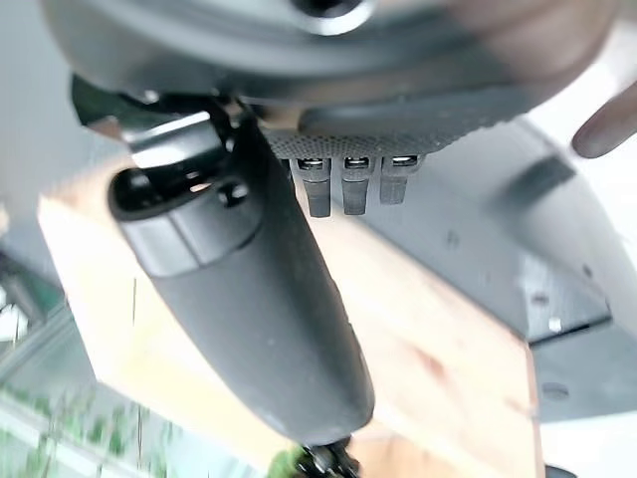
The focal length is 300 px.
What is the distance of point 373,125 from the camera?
0.07 m

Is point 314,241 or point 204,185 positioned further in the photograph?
point 314,241

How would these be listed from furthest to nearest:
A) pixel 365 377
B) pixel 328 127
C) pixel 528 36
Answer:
pixel 365 377 > pixel 328 127 > pixel 528 36

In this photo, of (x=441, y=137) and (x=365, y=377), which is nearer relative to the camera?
(x=441, y=137)

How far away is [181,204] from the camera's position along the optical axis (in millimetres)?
57

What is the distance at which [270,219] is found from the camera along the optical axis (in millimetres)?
68

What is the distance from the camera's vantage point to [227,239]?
0.06 meters

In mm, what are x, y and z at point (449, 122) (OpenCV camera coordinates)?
(26, -25, 60)

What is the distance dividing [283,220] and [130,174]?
0.03 m

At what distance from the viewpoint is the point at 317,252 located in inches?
3.10

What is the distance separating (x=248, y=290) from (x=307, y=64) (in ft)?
0.16

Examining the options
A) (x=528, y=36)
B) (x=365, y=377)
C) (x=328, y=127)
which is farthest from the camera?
(x=365, y=377)

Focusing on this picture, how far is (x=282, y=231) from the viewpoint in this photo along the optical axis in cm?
7.2

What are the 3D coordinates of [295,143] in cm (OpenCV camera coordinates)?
(-0.6, -2.7, 7.9)

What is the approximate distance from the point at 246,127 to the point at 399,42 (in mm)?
32

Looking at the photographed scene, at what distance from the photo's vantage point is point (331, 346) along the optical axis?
3.68 inches

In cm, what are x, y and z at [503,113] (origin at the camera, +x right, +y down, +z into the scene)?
(3.4, -2.5, 5.6)

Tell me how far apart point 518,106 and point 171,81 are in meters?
0.06

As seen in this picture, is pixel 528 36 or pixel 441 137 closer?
pixel 528 36

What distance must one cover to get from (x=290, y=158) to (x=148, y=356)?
475 mm

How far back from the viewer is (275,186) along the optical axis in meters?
0.07

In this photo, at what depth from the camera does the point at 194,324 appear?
7.4 cm

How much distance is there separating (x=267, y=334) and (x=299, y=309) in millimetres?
10
